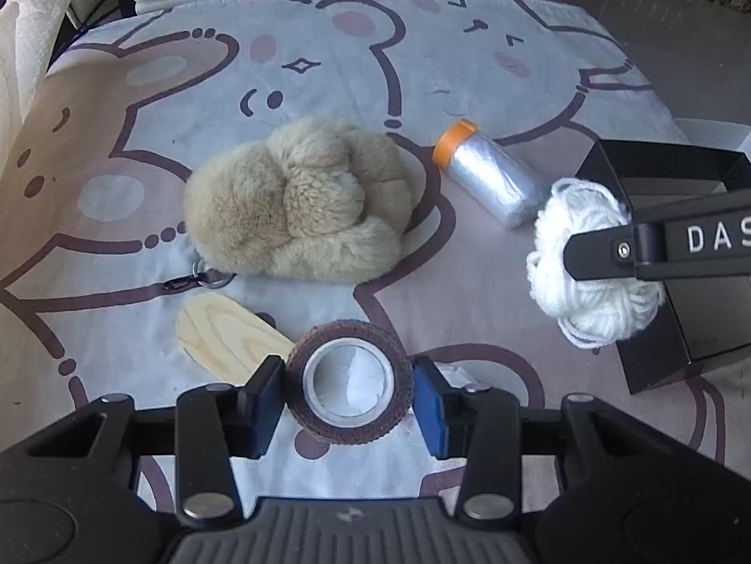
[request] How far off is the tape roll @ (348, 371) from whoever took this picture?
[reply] Approximately 14.4 centimetres.
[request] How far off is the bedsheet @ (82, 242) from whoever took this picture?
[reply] Approximately 33.6 centimetres.
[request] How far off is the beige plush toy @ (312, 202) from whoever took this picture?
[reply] Approximately 27.9 centimetres.
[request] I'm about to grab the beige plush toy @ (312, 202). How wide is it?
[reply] Probably around 10.1 centimetres.
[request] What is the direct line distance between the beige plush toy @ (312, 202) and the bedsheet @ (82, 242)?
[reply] They're about 19.9 centimetres apart.
